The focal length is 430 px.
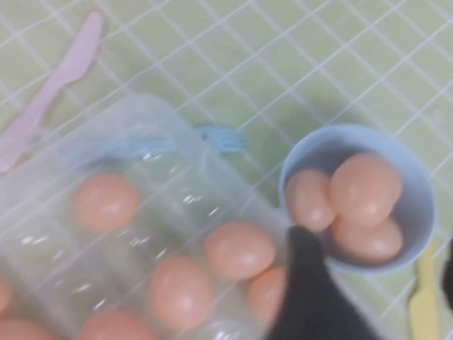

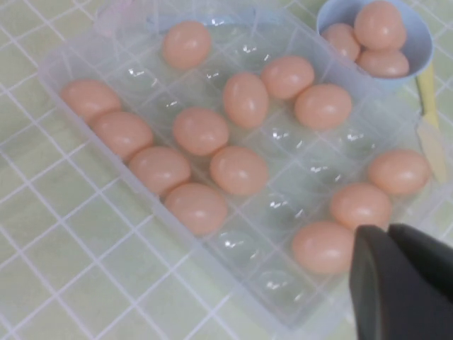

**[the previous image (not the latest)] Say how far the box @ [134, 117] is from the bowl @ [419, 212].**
They're about 240 millimetres apart.

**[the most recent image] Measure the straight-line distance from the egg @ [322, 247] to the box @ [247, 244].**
My estimate is 64 millimetres.

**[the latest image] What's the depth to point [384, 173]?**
It's 382 millimetres away.

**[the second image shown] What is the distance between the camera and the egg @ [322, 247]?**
The camera is 339 millimetres from the egg @ [322, 247].

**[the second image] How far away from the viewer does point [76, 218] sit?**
Close to 373 millimetres.

